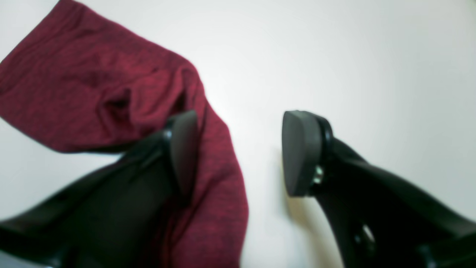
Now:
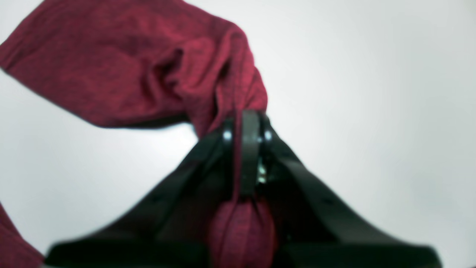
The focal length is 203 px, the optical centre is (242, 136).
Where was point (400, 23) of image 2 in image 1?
[353, 40]
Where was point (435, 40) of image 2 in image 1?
[387, 53]
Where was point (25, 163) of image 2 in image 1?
[10, 197]
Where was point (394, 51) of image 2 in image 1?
[347, 66]
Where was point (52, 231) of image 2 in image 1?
hidden
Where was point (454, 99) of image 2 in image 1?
[406, 106]
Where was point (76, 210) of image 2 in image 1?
hidden
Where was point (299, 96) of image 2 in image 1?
[259, 116]
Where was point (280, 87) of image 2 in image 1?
[241, 109]
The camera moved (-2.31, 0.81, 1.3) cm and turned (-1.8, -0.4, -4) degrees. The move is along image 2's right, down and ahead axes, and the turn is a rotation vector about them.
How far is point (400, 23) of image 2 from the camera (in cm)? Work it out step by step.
Same point in image 1: (353, 40)
Lens distortion: small
Corrected for the turn = (353, 40) rotated by (1.8, 0.4, 4) degrees = (363, 40)
Parallax in x = 363 - 400 = -37 px
Pixels from centre = 363 - 242 = 121 px
Depth = (focal length * move right - pixels from centre * move ahead) / parallax = (203 * (-2.31) - 121 * 1.3) / (-37) = (-468.93 - 157.3) / (-37) = -626.23 / (-37) = 16.9 cm
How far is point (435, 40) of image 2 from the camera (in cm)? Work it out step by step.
Same point in image 1: (387, 53)
Lens distortion: too large to triangulate
Estimated depth: about 16.5 cm
